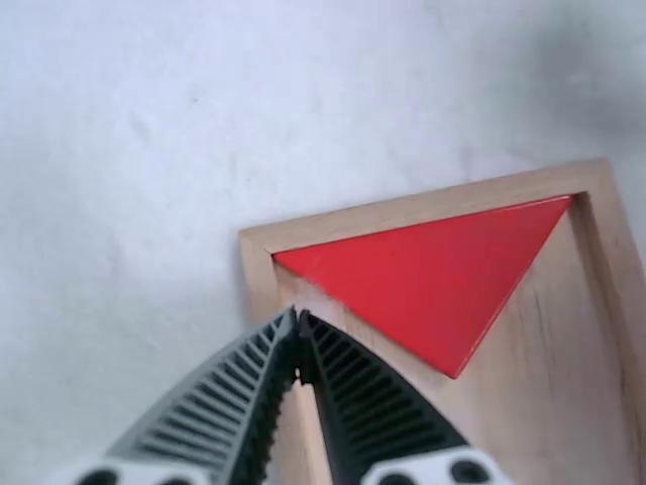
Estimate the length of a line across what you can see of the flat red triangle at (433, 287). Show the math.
Actual size ≈ 4.9 cm
Endpoints: (421, 223), (451, 377)
Apparent size = √((451 − 421)² + (377 − 223)²) = 157 px
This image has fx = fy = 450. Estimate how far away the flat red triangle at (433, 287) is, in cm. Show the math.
Distance from the camera = focal length × actual size / apparent size = 450 × 4.9 / 157 = 14.0 cm
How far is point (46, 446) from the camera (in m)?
0.153
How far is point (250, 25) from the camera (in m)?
0.167
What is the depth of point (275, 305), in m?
0.148
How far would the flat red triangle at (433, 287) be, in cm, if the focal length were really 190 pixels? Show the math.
Distance from the camera = focal length × actual size / apparent size = 190 × 4.9 / 157 = 5.9 cm
